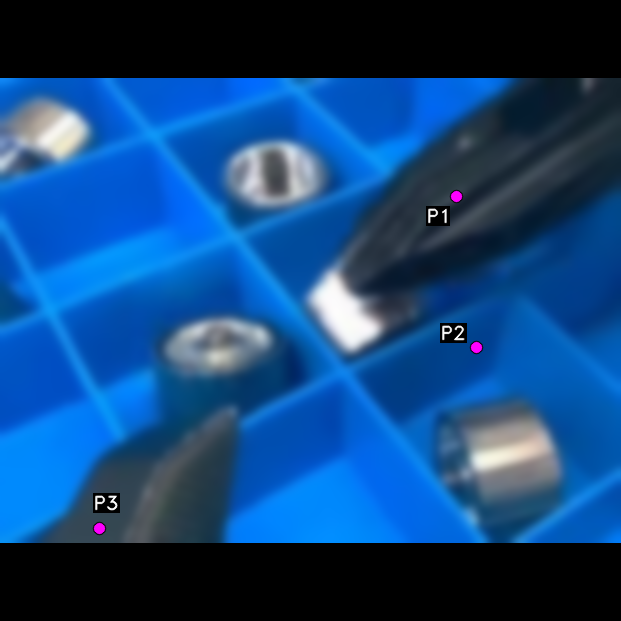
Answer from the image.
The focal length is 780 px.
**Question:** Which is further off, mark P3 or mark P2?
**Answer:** Mark P2

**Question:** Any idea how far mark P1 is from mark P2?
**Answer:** 0.047 m

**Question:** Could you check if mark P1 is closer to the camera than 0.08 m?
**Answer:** Nope

